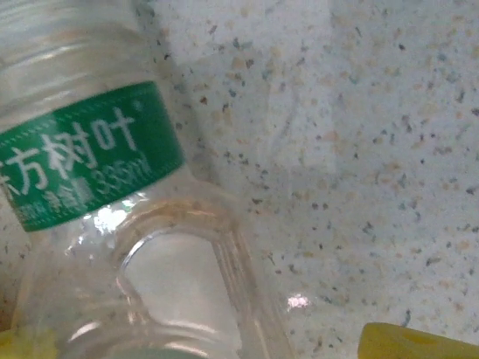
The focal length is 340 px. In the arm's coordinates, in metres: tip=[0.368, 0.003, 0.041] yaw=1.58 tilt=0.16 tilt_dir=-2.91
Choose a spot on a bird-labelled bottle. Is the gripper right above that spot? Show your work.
Bird-labelled bottle: pixel (148, 319)
Spot straight below the gripper: (205, 340)
Gap right in the image ≈ -0.014 m
Gap up in the image ≈ 0.009 m
Image right, in the arm's axes = (cos(yaw), sin(yaw)) = (cos(1.58), sin(1.58)) = (-0.009, 1.000)
Image up, in the arm's axes = (-sin(yaw), cos(yaw)) = (-1.000, -0.009)
Move = gap right × image right + gap up × image up = -0.014 × (-0.009, 1.000) + 0.009 × (-1.000, -0.009) = (-0.009, -0.014) m
Target = tip + move = (0.368, 0.003) + (-0.009, -0.014) = (0.359, -0.011) m
Distance to move = √((-0.009)² + (-0.014)²) = 0.017 m
Lined up (within 0.02 m)? 0.017 < 0.02, so yes
